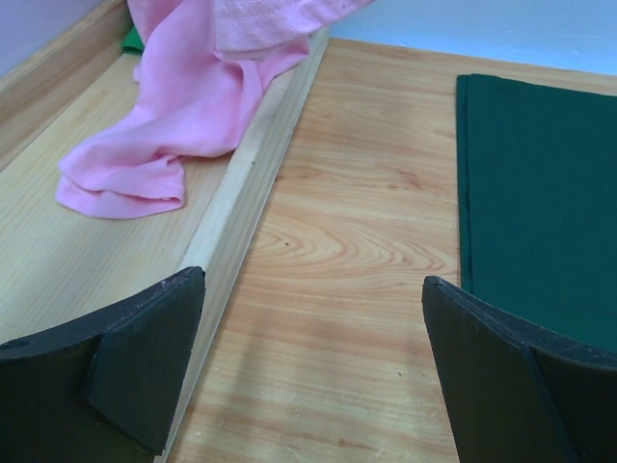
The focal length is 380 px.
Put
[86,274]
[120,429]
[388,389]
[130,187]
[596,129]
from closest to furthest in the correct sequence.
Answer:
[120,429] < [388,389] < [86,274] < [130,187] < [596,129]

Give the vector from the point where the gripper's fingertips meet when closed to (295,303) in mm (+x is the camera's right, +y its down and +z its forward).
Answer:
(-12, 26, 97)

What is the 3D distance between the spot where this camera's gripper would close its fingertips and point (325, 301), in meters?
0.10

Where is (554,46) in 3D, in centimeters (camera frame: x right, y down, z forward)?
(29.4, -23.0, 45.4)

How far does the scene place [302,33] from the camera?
183 mm

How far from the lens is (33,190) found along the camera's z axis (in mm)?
293

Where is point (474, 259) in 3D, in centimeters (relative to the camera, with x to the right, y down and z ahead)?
(11.5, 1.8, 26.8)

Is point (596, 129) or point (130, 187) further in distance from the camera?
point (596, 129)

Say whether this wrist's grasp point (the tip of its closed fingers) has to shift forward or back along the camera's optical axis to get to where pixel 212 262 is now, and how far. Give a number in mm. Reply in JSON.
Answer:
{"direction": "forward", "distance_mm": 57}

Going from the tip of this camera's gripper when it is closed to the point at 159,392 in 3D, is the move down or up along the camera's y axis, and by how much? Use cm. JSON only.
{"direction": "down", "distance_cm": 2.7}

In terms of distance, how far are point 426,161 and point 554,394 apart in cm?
29.0

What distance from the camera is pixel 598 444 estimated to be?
6.1 cm

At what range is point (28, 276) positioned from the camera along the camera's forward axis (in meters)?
0.25

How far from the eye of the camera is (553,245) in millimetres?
277

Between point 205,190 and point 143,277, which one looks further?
point 205,190

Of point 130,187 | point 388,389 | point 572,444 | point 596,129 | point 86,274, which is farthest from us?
point 596,129

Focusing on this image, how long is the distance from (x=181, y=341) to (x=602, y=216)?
12.82 inches

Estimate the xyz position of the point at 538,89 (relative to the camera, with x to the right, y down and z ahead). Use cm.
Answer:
(24.2, -15.8, 40.3)

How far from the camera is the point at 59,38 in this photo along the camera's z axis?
351 mm

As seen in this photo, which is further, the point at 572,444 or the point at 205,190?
the point at 205,190

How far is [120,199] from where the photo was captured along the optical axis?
0.909ft

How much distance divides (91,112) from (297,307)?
0.933ft

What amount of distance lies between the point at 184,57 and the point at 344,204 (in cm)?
20.4

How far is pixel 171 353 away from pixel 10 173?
11.43 inches

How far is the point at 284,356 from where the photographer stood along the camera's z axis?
22.5 cm

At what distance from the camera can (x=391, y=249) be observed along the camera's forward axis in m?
0.28

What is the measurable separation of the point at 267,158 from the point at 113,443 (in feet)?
0.72
